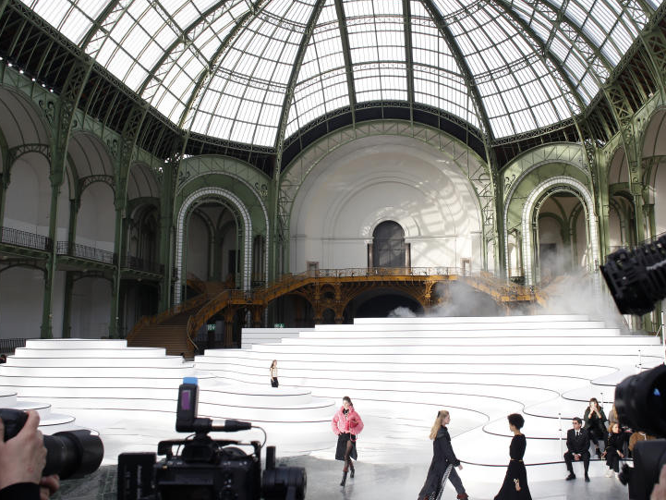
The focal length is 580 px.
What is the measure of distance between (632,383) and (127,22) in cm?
3314

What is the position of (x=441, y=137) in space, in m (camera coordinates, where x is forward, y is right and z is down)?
(43.83, 8.29, -8.56)

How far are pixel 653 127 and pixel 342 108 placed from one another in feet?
73.1

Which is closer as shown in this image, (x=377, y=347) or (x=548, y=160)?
(x=377, y=347)

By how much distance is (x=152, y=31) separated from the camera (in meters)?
32.2

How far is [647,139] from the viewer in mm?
30435

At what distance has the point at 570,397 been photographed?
13.4 metres

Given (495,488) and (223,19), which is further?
(223,19)

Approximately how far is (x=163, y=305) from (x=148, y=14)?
58.2 feet

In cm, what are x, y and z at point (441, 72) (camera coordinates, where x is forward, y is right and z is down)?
(3982, 748, -1226)

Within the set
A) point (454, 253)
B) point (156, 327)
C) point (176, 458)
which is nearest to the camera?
point (176, 458)

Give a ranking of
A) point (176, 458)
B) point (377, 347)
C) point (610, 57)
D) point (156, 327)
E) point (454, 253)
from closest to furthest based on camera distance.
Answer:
point (176, 458) < point (377, 347) < point (610, 57) < point (156, 327) < point (454, 253)

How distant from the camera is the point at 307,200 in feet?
149

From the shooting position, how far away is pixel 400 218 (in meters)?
45.7

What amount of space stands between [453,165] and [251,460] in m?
42.8

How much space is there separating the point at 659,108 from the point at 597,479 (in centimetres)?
2193

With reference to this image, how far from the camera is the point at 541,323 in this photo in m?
23.0

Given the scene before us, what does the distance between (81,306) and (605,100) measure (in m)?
34.4

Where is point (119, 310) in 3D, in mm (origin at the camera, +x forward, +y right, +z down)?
(41184, -14555, 4097)

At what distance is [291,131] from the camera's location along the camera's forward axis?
44.4 metres

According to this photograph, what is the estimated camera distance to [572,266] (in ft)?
140

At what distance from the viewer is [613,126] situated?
3349cm
